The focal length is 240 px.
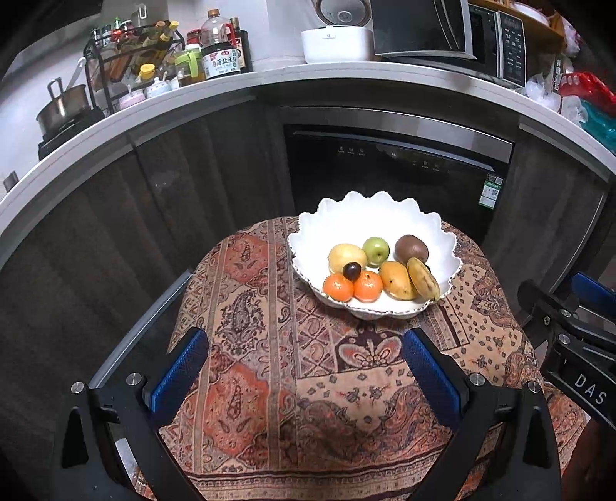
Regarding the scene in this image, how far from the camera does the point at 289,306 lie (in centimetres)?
37.3

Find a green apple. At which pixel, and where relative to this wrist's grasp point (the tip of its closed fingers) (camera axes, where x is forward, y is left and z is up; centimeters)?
(375,249), offset (25.0, -11.8, 5.4)

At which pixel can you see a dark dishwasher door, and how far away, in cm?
(393, 174), 53.6 cm

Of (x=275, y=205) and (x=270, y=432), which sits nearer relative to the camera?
(x=270, y=432)

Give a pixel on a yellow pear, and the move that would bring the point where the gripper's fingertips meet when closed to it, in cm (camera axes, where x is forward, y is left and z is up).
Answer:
[345, 257], offset (23.1, -6.3, 4.1)

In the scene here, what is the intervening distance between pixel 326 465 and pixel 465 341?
25.9 cm

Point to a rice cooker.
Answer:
[337,39]

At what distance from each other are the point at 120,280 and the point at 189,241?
0.19m

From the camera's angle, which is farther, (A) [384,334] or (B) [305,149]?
(B) [305,149]

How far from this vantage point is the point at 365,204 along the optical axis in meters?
0.46

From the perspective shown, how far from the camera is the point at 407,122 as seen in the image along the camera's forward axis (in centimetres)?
42.4

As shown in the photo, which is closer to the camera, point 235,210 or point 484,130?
point 484,130

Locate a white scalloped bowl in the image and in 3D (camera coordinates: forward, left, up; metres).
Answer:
(385, 220), at (0.454, -0.162, 0.084)

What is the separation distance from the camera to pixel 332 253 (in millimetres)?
371

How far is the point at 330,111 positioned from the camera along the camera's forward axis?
19.62 inches

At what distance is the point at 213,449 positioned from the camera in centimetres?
21.3

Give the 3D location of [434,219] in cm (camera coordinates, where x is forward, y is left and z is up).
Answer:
(39.4, -24.4, 8.0)

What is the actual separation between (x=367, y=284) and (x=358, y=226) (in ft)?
0.53

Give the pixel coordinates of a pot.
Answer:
(64,106)

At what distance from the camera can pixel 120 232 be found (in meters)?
0.34

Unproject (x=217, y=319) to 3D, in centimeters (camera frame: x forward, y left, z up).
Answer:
(36.1, 14.3, -9.3)

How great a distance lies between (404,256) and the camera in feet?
1.22

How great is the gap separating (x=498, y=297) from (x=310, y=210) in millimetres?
604
